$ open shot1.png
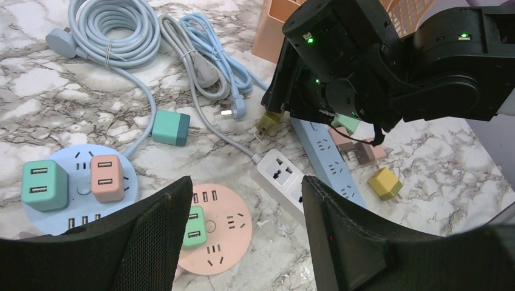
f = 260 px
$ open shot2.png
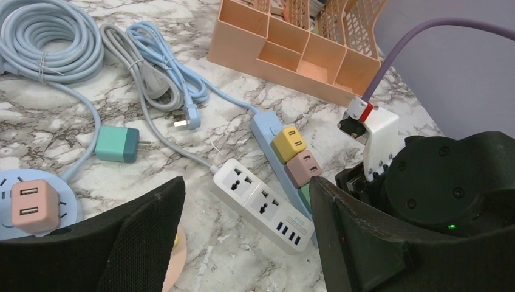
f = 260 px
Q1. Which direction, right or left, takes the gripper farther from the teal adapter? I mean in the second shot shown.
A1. Right.

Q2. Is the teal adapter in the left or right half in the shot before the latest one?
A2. Left.

